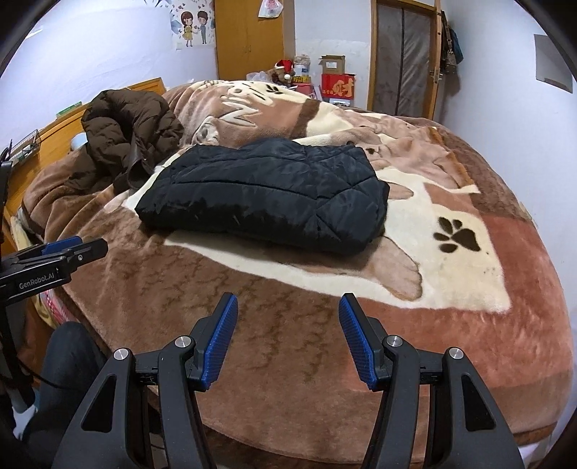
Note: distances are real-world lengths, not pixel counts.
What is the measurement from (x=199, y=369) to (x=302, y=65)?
2.93m

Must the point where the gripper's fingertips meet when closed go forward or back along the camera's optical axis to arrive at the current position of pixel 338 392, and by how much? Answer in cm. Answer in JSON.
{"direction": "forward", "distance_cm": 8.0}

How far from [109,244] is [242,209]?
0.37 meters

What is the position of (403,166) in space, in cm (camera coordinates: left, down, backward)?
(-36.4, -23.5, -60.0)

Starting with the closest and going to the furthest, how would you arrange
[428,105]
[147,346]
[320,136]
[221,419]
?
[221,419], [147,346], [320,136], [428,105]

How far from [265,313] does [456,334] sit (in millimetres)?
294

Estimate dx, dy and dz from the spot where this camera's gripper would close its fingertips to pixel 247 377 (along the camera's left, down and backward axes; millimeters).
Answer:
(48, 127, -99)

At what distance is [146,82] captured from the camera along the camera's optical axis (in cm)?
106.9

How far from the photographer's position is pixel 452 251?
1.150ft

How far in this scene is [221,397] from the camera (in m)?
0.21

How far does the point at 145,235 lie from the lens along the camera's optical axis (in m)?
0.43

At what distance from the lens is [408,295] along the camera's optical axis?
0.31 meters

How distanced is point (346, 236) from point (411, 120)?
3.444 feet

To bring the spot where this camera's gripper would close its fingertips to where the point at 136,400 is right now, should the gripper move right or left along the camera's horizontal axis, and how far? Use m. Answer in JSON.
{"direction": "left", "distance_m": 0.055}

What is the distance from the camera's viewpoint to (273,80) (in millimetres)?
1773

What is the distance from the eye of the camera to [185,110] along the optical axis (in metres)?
0.76

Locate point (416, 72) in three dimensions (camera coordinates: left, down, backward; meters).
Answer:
(-1.726, -2.254, -1.920)

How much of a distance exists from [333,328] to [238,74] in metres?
2.65

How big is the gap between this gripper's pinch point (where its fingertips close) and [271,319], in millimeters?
178

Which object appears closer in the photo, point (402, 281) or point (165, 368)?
point (165, 368)

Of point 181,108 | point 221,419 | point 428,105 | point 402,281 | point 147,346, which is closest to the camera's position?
point 221,419

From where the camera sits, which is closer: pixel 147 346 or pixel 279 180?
pixel 147 346

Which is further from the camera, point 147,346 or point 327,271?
point 327,271

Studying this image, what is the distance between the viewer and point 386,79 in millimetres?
2126

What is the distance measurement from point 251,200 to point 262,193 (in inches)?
0.80

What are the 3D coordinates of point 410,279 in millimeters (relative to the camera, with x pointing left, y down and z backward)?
(-210, 65, -333)

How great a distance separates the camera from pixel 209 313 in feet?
0.98
